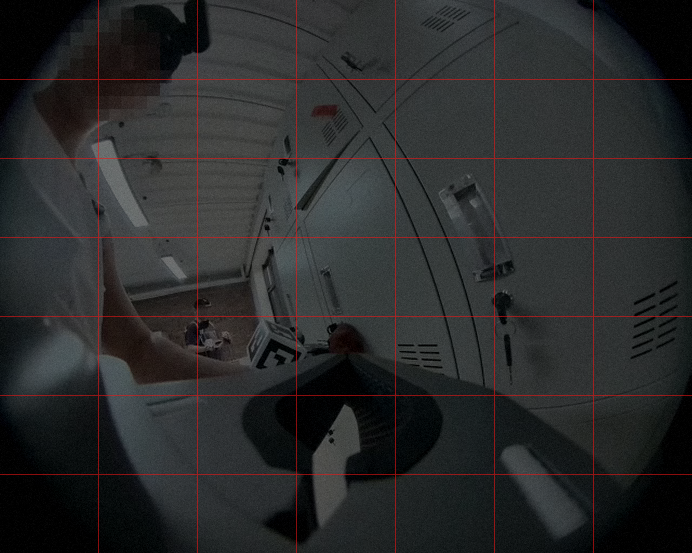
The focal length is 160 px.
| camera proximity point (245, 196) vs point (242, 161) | Point (242, 161). |
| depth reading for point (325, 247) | 14 in. |
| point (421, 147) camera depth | 6 in. |
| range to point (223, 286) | 142 in. |
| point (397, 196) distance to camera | 8 in. |
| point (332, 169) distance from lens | 12 in. |
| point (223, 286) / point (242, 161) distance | 133 in. |
